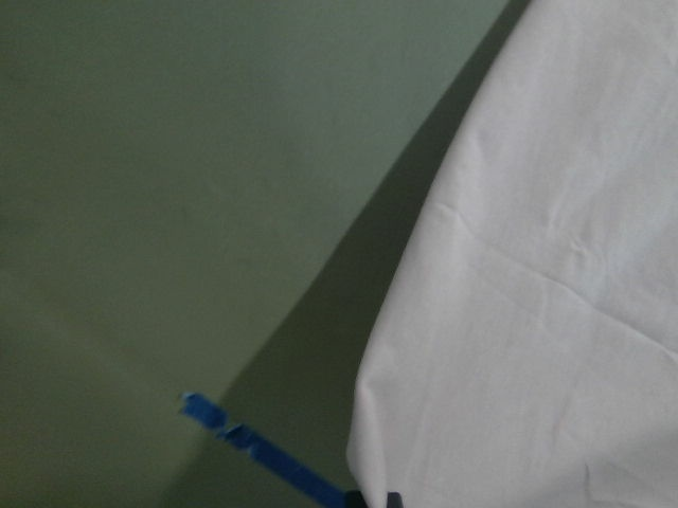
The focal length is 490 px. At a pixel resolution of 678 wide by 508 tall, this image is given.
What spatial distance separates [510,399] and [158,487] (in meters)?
0.150

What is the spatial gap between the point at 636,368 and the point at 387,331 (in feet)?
0.398

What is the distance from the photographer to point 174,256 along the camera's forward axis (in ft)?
0.657

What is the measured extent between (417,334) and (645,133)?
138mm

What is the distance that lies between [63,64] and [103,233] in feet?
0.224

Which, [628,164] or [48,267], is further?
[628,164]

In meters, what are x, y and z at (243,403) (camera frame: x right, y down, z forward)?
(-0.040, 0.061, 0.205)

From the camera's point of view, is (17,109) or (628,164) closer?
(17,109)

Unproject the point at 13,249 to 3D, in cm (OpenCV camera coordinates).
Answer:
(-12.9, -0.3, 19.4)

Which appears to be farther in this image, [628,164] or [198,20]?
[628,164]

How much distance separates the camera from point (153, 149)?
0.648 ft

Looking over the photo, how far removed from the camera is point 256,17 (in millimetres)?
199

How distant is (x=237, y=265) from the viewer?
20.3cm

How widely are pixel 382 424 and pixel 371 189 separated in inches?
3.68

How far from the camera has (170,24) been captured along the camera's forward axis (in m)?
0.196

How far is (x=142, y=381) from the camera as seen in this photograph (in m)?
0.201

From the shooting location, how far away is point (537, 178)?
0.213 m

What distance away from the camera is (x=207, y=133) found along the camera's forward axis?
0.199 metres

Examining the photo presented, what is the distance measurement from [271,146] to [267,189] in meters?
0.018

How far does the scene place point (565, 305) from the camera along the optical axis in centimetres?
21.3

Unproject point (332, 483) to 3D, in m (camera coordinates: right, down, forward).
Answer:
(-0.003, 0.096, 0.210)
